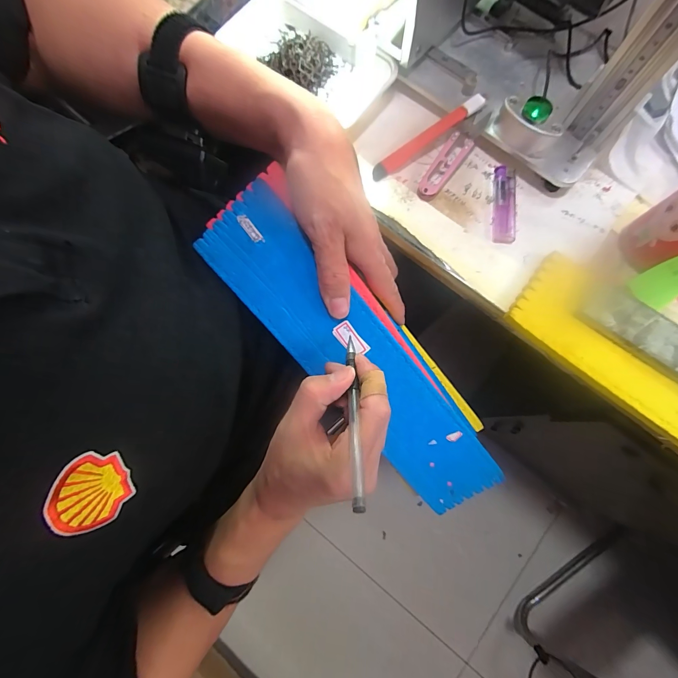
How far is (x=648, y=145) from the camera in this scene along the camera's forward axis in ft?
0.990

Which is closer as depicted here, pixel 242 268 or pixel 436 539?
pixel 242 268

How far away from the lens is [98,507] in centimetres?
16.9

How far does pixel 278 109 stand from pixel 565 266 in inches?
10.43

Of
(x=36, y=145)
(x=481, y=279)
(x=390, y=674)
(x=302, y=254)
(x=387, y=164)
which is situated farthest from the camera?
(x=390, y=674)

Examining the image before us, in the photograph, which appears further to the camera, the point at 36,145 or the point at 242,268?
the point at 242,268

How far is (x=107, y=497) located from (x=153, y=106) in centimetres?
28.2

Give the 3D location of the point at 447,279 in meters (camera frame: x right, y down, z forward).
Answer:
(0.102, -0.056, 0.304)

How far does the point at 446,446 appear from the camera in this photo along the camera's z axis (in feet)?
0.980

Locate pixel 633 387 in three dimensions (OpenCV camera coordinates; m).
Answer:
(0.240, 0.039, 0.254)

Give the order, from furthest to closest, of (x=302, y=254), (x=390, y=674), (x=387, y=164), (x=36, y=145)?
(x=390, y=674), (x=387, y=164), (x=302, y=254), (x=36, y=145)

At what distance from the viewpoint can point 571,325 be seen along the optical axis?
265 mm

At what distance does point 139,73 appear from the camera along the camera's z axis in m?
0.248

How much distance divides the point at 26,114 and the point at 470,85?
0.342m

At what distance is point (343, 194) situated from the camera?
23.5 centimetres

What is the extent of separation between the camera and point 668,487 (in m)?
0.403

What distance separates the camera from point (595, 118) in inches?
11.12

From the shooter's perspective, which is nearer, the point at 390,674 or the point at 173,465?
the point at 173,465

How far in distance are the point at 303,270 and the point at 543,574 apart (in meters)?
0.959

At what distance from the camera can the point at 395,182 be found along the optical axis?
31.8 centimetres

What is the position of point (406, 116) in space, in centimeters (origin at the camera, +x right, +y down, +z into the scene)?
(7.1, -23.2, 34.2)

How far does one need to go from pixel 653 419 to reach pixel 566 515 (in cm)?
76.1

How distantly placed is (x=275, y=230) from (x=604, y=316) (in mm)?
278
